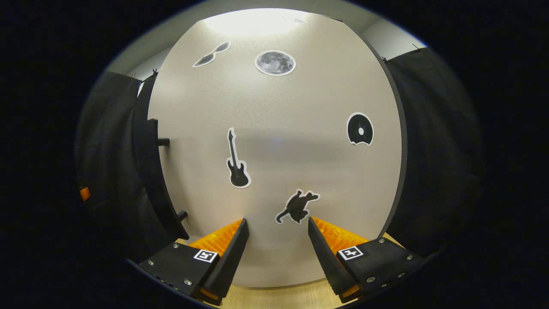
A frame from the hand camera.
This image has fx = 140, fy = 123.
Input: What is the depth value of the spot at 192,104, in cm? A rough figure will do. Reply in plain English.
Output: The estimated depth of the spot at 192,104 from the camera is 14 centimeters.
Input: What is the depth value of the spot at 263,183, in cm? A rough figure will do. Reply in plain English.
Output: The estimated depth of the spot at 263,183 from the camera is 15 centimeters.
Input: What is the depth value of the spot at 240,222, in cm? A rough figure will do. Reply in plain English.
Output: The estimated depth of the spot at 240,222 from the camera is 15 centimeters.
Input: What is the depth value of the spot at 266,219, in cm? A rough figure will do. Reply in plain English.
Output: The estimated depth of the spot at 266,219 from the camera is 16 centimeters.
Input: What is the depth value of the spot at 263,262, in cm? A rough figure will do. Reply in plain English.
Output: The estimated depth of the spot at 263,262 from the camera is 16 centimeters.
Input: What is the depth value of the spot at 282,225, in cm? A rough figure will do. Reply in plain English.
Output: The estimated depth of the spot at 282,225 from the camera is 16 centimeters.
